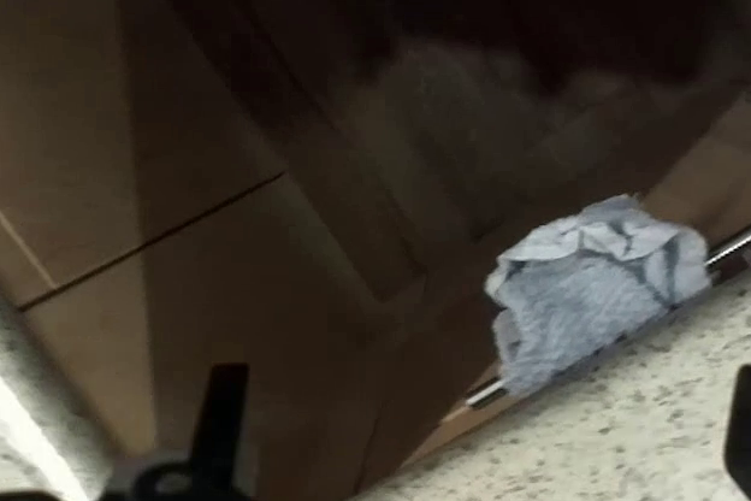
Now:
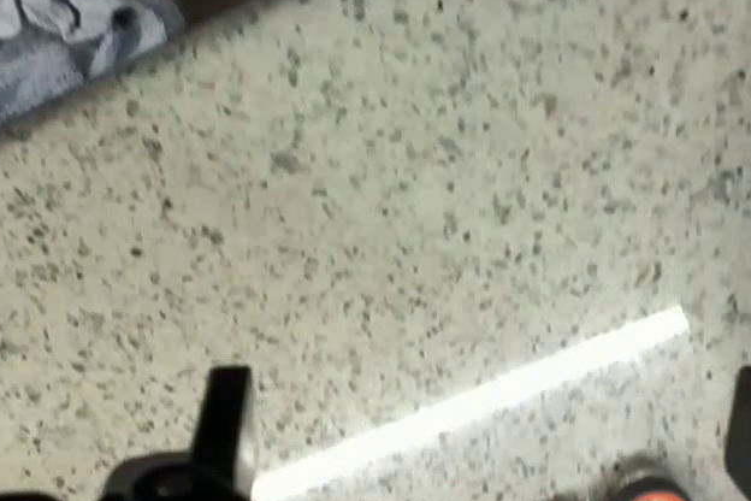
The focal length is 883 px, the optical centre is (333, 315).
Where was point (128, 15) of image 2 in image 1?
[674, 239]
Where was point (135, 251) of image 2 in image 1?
hidden
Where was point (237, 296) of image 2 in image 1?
out of view
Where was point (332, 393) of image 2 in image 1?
out of view
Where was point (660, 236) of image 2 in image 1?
out of view
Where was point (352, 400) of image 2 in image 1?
out of view
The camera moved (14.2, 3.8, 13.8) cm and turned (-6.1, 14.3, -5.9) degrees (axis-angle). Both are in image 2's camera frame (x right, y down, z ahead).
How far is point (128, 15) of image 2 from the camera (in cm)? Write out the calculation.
In image 1: (674, 239)
Lens distortion: small
Without the rotation = (674, 239) rotated by (6.1, -14.3, 5.9) degrees = (452, 173)
Disparity in x = 452 - 128 = 324 px
Pixels from centre = 452 - 333 = 119 px
Depth = (focal length * move right - pixels from centre * move ahead) / disparity = (883 * 14.2 - 119 * 13.8) / 324 = (12538.6 - 1642.2) / 324 = 10896.4 / 324 = 33.6 cm
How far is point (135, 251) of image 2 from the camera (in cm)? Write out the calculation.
In image 1: hidden, so can't triangulate
Estimated depth ≈ 28.6 cm
